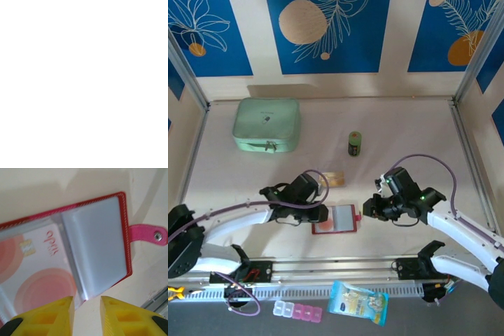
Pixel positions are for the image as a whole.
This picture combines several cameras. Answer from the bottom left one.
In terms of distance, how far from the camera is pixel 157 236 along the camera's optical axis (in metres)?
0.14

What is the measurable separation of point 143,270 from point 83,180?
0.510ft

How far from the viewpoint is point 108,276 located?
15.4 cm

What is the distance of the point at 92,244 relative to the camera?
0.13m

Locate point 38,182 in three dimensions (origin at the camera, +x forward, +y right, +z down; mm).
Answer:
(103, -34, -52)

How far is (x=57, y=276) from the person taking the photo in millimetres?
120

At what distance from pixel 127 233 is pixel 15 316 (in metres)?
0.14

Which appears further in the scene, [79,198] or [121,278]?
[121,278]

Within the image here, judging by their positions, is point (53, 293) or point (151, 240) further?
point (151, 240)

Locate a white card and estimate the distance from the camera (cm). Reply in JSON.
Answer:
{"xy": [36, 269], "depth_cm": 10.8}

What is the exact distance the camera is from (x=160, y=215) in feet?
0.65

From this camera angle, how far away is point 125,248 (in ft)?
0.54

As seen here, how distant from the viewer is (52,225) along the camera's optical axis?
0.11 metres

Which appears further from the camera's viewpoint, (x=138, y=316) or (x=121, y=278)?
(x=121, y=278)

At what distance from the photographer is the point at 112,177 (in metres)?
0.14

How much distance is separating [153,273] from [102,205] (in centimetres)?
15.9

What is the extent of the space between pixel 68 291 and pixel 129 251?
88mm

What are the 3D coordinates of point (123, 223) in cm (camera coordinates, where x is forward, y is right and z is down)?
(15.2, 4.4, -3.2)
